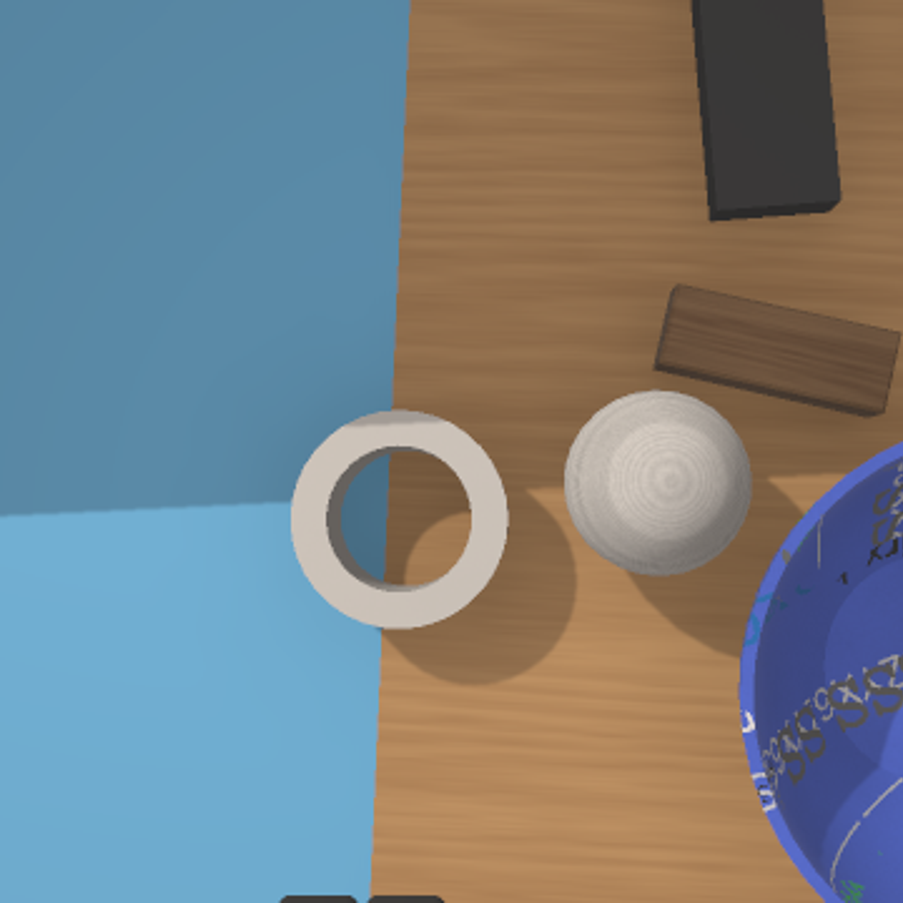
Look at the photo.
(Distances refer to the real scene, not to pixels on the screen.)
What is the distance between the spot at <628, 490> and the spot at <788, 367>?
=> 5.4 centimeters.
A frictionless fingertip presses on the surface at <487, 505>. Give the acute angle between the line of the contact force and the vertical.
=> 0 deg.
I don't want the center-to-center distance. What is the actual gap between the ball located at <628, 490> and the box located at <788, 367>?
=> 0.8 centimeters.
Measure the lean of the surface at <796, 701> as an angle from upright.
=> 41 deg.
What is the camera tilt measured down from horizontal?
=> 85 deg.
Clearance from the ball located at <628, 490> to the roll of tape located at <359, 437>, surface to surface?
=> 1.3 centimeters.
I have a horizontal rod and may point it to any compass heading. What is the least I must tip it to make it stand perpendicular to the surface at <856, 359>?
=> 90 deg.
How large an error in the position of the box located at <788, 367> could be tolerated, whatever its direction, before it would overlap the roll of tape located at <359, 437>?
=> 4.4 centimeters.
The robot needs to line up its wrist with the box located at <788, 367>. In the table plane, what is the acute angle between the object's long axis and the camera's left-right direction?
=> 13 deg.
